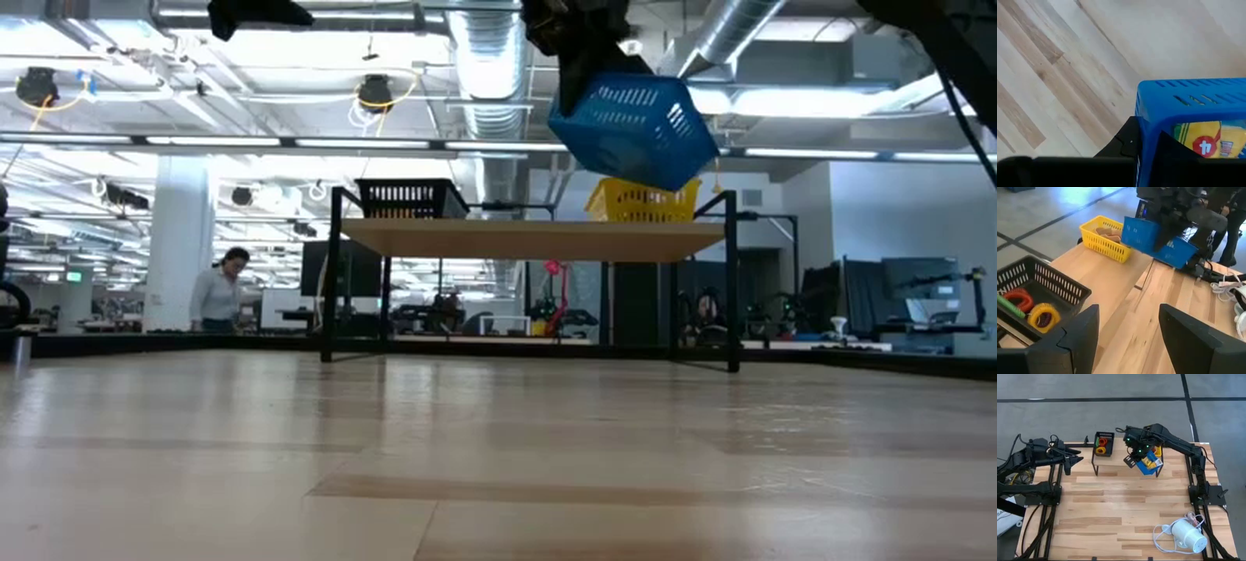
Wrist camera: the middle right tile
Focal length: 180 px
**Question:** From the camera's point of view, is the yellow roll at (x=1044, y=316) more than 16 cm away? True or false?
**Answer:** true

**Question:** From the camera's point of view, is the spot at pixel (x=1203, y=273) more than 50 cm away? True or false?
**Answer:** true

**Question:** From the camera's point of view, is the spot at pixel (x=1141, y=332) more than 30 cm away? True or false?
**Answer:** true

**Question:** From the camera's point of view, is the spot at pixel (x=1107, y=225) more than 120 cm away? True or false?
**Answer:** false

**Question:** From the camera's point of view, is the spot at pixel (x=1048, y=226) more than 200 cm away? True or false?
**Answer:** true

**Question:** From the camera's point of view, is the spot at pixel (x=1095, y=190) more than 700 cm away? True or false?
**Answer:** false

